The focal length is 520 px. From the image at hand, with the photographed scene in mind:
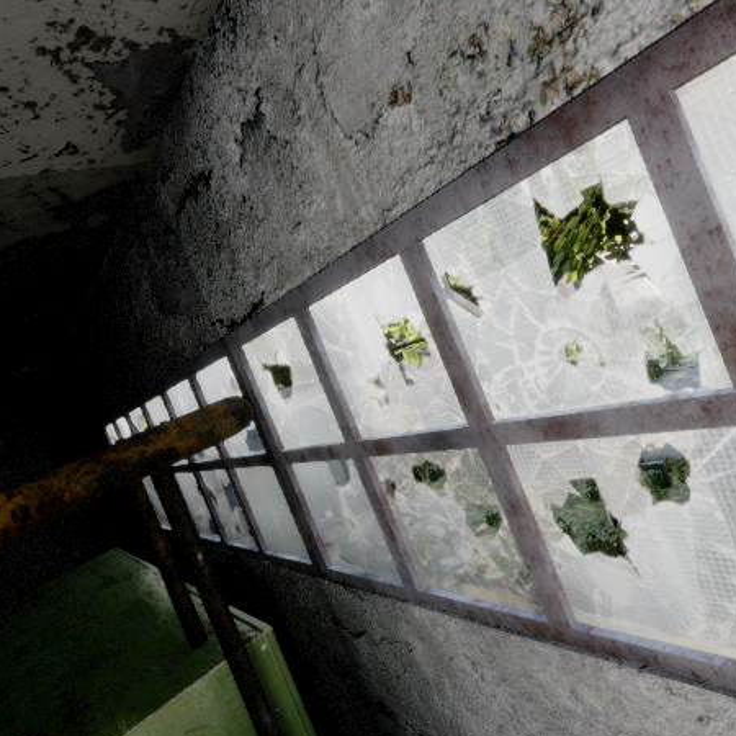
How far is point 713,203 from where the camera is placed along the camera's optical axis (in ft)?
5.76

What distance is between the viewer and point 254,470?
16291 mm

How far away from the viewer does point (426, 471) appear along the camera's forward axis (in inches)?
667

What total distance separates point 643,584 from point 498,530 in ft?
9.67

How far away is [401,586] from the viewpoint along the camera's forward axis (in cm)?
408

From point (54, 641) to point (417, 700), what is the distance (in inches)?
138

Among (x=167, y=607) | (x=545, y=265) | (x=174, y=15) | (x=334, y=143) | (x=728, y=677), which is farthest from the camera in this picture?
(x=545, y=265)

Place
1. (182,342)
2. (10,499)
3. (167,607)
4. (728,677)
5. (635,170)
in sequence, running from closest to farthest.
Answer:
1. (10,499)
2. (728,677)
3. (167,607)
4. (635,170)
5. (182,342)

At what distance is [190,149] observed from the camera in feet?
13.6

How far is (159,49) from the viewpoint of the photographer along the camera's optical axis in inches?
135

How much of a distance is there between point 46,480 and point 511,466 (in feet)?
7.26

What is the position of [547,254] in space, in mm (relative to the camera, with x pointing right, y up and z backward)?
(11346, 7248, -33400)

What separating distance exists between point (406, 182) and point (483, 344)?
1831 cm

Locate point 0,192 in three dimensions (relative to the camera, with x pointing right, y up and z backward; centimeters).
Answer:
(-312, 150, -431)

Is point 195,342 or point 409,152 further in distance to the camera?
point 195,342

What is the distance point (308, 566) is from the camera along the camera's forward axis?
5.31 metres

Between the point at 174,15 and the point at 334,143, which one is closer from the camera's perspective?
the point at 334,143

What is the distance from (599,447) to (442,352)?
745 cm

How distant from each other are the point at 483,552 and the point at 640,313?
738 inches

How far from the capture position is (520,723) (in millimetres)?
3460

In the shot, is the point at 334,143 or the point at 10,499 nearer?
the point at 10,499

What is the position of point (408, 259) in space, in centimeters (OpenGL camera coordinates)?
(22, 60, -285)

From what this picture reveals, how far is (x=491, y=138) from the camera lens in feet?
7.22
